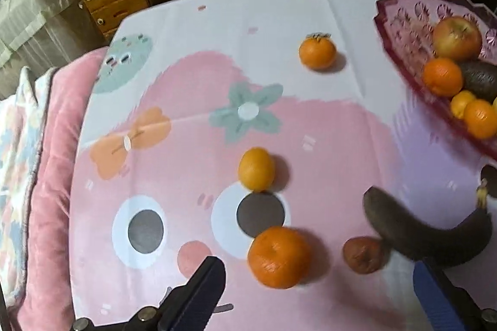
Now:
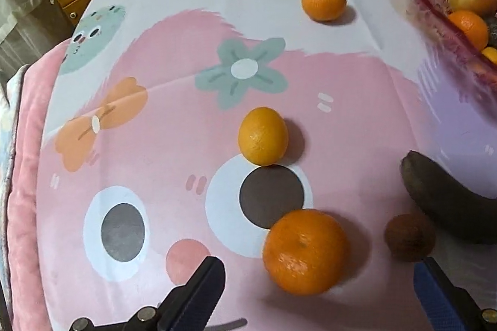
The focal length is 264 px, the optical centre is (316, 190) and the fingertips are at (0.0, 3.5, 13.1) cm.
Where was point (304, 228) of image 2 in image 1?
[277, 240]
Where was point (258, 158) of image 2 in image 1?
[251, 186]
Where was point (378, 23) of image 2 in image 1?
[364, 70]
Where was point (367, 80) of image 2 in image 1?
[347, 124]
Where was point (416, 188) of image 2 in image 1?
[373, 217]
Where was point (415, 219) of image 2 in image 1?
[367, 241]
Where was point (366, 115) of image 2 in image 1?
[341, 155]
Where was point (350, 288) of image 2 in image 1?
[312, 288]
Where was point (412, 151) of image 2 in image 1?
[373, 187]
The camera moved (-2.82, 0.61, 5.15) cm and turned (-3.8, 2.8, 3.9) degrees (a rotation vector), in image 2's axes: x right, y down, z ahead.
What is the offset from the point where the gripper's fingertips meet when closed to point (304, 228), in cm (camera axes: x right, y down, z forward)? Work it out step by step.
Match in image 1: (277, 240)
Lens distortion: small
With the camera's turn undone = (277, 240) rotated by (3.8, -2.8, -3.9) degrees = (267, 225)
Shift in x = 267 − 304 = -37 px
Pixels from centre = 267 − 316 = -49 px
Depth = (focal length × move right − pixels from centre × move ahead) / shift = (264 × (-2.82) − (-49) × 5.15) / (-37) = (-744.48 − (-252.35)) / (-37) = -492.13 / (-37) = 13.3 cm
Right of the camera = (x − centre x) × depth / focal length = (304 − 316) × 13.3 / 264 = -0.6 cm
Down from the camera = (y − centre y) × depth / focal length = (228 − 190) × 13.3 / 264 = 1.9 cm
From the fingertips = (right, down, depth) − fingertips = (-0.6, 1.9, 13.3) − (0.0, 3.5, 13.1) = (-0.6, -1.6, 0.2) cm
Between the fingers? maybe
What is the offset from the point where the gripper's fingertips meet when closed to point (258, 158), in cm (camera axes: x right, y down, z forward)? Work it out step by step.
Match in image 1: (251, 186)
Lens distortion: small
With the camera's turn undone = (251, 186) rotated by (3.8, -2.8, -3.9) degrees = (236, 173)
Shift in x = 236 − 258 = -22 px
Pixels from centre = 236 − 316 = -80 px
Depth = (focal length × move right − pixels from centre × move ahead) / shift = (264 × (-2.82) − (-80) × 5.15) / (-22) = (-744.48 − (-412)) / (-22) = -332.48 / (-22) = 15.1 cm
Right of the camera = (x − centre x) × depth / focal length = (258 − 316) × 15.1 / 264 = -3.3 cm
Down from the camera = (y − centre y) × depth / focal length = (158 − 190) × 15.1 / 264 = -1.8 cm
From the fingertips = (right, down, depth) − fingertips = (-3.3, -1.8, 15.1) − (0.0, 3.5, 13.1) = (-3.3, -5.3, 2.0) cm
Between the fingers? no
